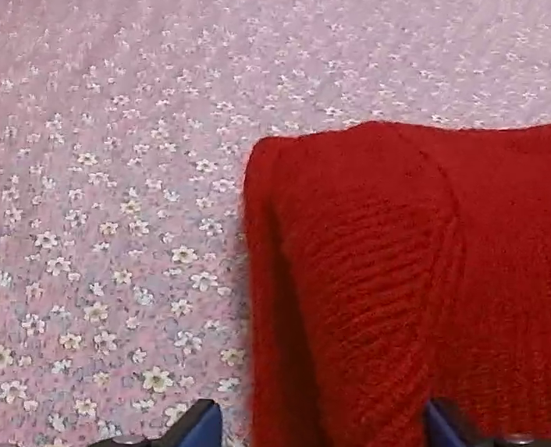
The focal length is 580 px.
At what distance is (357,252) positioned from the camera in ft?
0.57

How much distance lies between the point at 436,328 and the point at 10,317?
0.18m

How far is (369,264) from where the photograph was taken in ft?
0.55

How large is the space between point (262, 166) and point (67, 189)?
4.41 inches

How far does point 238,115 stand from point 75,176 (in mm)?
111

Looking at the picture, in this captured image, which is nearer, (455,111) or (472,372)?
(472,372)

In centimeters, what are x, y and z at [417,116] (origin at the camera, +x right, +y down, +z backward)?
(9.3, -7.2, -37.3)

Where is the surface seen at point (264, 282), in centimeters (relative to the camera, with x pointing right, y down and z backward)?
(-0.4, 2.2, -22.4)

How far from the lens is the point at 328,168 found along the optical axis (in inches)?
8.27

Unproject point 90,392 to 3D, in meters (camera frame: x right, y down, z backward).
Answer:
(-0.074, 0.065, -0.215)

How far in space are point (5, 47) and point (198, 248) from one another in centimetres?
29.5

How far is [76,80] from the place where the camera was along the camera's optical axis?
0.39m

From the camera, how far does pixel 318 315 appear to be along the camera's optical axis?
0.545ft

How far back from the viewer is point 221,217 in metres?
0.29

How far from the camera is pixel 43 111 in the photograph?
1.178 feet

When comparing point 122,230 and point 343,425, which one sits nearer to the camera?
point 343,425

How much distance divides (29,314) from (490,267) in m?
0.19

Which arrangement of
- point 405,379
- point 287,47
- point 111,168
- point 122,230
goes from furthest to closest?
point 287,47, point 111,168, point 122,230, point 405,379

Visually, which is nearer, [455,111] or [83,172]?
[83,172]

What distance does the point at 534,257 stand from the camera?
0.17 meters

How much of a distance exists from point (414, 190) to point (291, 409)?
0.08 metres

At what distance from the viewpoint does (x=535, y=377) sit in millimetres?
146

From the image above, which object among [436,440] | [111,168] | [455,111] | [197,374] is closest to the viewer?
[436,440]
